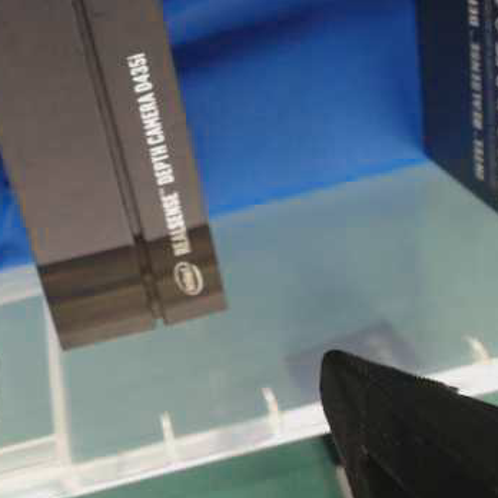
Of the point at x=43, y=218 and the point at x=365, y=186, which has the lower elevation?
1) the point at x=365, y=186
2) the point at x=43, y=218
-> 1
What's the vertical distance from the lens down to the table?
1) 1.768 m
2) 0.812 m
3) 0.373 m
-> 3
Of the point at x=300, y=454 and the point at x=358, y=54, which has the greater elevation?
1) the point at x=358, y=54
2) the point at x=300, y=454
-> 1
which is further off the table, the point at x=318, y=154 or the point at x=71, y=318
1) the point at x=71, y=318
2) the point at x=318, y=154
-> 1
